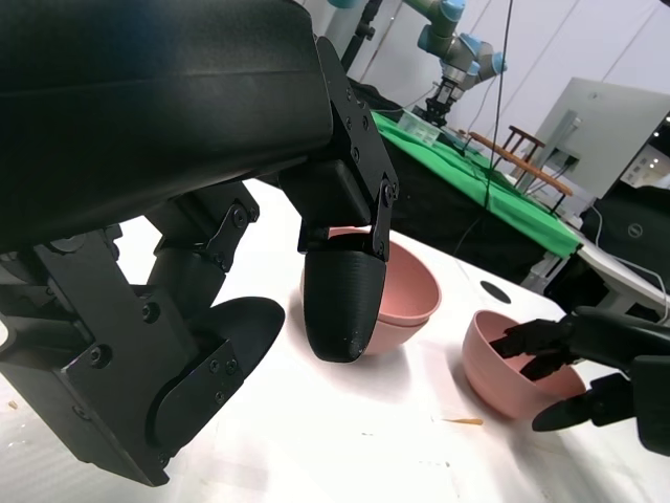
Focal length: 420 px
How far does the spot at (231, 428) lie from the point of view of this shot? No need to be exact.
24 cm.
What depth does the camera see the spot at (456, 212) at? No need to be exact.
106 cm.
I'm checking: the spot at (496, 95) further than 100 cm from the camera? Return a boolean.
True
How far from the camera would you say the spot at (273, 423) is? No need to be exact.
25 cm.
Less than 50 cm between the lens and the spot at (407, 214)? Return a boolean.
False
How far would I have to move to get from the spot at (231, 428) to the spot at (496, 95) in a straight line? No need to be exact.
223 cm.
